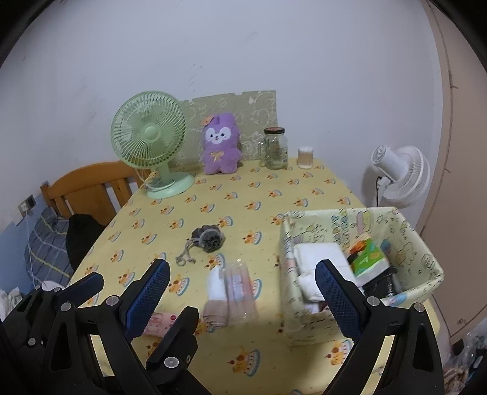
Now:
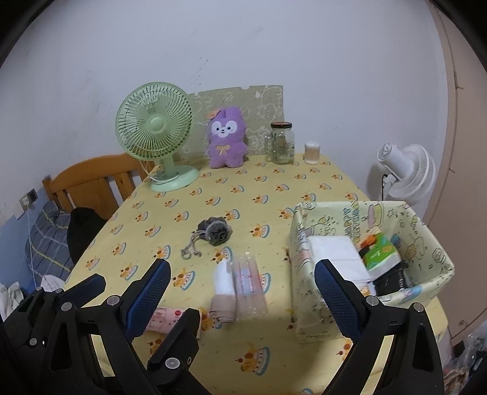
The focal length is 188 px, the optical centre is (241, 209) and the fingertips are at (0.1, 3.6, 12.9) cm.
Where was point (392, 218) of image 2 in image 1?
[382, 224]
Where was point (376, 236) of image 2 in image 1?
[365, 242]
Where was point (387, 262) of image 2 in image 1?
[375, 269]
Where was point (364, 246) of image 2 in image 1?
[353, 252]
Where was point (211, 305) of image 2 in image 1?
[205, 310]
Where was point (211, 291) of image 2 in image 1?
[204, 297]
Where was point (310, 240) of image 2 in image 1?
[299, 248]
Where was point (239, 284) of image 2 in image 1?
[231, 290]
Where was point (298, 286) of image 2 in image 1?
[285, 293]
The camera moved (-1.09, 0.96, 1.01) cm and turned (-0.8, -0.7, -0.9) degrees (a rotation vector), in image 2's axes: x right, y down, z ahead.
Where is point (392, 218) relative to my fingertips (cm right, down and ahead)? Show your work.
Match in image 1: (382, 224)
Lens distortion: too large to triangulate
Estimated depth ≈ 22.7 cm
Right of the camera ≈ 23.9 cm
Down from the camera ≈ 1.5 cm
From the fingertips = (right, down, depth) − fingertips = (23.9, 1.5, 22.7) − (0.1, 3.6, 12.9) = (23.8, -2.1, 9.8) cm
Would closing now pinch that exact spot? no
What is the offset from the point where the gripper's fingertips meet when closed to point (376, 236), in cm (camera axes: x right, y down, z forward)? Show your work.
Match in image 1: (365, 242)
Lens distortion: too large to triangulate
Estimated depth ≈ 22.0 cm
Right of the camera ≈ 19.6 cm
Down from the camera ≈ 4.0 cm
From the fingertips = (right, down, depth) − fingertips = (19.6, 4.0, 22.0) − (0.1, 3.6, 12.9) = (19.5, 0.4, 9.1) cm
Would closing now pinch that exact spot? no
